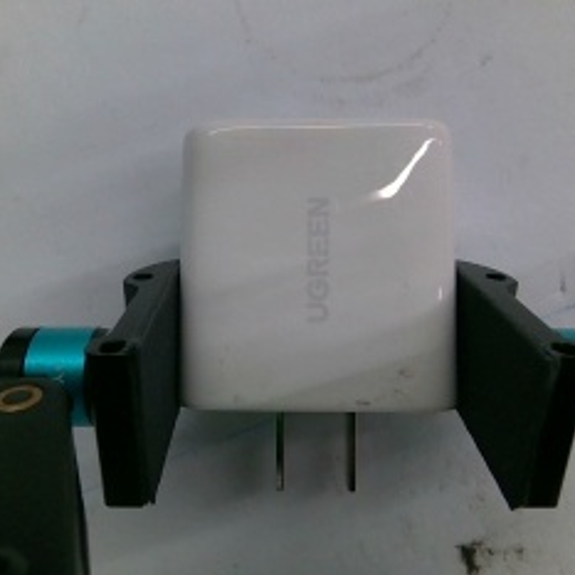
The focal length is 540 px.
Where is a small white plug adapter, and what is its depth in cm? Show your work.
Location: (319, 255)
Endpoints: (317, 122), (317, 410)
Size in the image = 410 - 122 = 288 px
Actual size ≈ 4.3 cm
Depth = focal length * actual size / size in the image = 540 * 4.3 / 288 = 8.1 cm
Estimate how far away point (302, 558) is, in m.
0.109
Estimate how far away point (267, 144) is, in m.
0.080
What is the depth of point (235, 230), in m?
0.080
